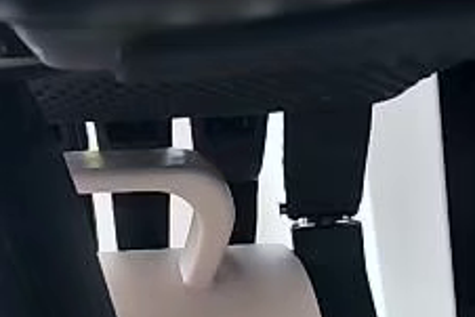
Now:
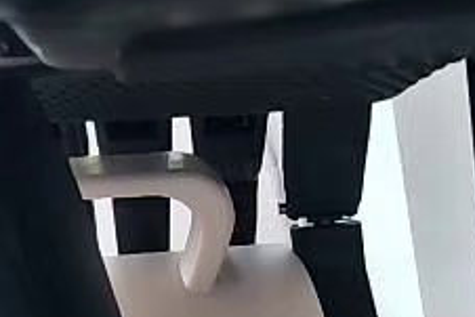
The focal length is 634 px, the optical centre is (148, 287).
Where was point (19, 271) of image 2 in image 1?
on the gripper
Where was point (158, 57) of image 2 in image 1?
on the gripper
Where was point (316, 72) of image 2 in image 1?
on the gripper
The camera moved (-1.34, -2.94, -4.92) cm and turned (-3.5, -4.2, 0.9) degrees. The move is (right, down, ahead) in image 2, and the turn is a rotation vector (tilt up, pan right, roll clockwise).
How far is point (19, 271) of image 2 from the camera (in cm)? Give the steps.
Same point in image 1: it moves with the camera, so can't triangulate
Estimated depth ≈ 6.3 cm
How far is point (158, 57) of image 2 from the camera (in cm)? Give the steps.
Same point in image 1: it moves with the camera, so can't triangulate
Estimated depth ≈ 5.6 cm
